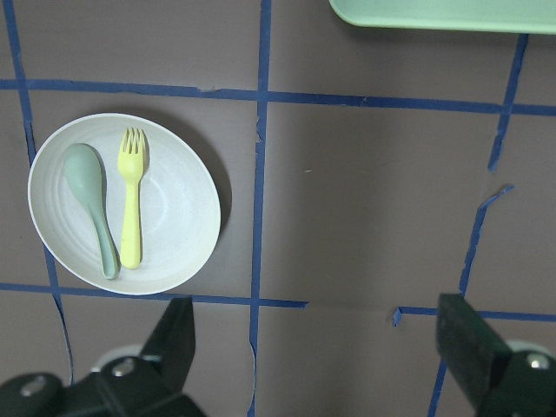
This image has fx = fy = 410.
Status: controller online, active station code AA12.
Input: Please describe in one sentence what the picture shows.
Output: The picture shows a white plate holding a pale green spoon and a yellow fork on a grey surface marked with blue tape, with part of a light green object at the top and dark gripper jaws at the bottom.
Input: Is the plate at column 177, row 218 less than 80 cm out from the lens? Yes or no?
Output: Yes.
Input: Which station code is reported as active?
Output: Station code AA12
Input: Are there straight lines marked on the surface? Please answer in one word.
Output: Yes
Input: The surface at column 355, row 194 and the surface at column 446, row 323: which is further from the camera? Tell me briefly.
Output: Farther: the surface at column 355, row 194
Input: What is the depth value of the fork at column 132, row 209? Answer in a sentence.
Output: It's about 43.6 cm away.
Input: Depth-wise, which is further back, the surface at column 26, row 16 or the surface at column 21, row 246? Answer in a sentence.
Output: The surface at column 21, row 246 is more distant.
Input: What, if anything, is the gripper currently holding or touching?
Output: The gripper is not holding or touching anything.
